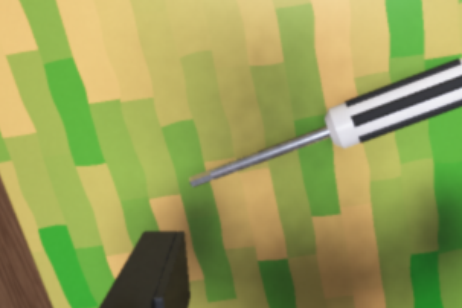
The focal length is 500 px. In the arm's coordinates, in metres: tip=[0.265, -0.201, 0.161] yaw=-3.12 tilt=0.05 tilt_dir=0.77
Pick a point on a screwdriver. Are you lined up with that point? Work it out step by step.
Screwdriver: at (375, 113)
Spot straight below the gripper: (324, 152)
Gap right in the picture ~ 0.019 m
Gap up in the picture ~ 0.025 m
Picture right, in the arm's axes = (cos(yaw), sin(yaw)) = (cos(-3.12), sin(-3.12)) = (-1.000, -0.022)
Picture up, in the arm's axes = (-sin(yaw), cos(yaw)) = (0.022, -1.000)
Move = gap right * picture right + gap up * picture up = 0.019 * (-1.000, -0.022) + 0.025 * (0.022, -1.000) = (-0.018, -0.025) m
Target = tip + move = (0.265, -0.201) + (-0.018, -0.025) = (0.247, -0.226) m
Distance to move = sqrt((-0.018)**2 + (-0.025)**2) = 0.031 m
Lined up (within 0.02 m)? 0.031 >= 0.02, so no
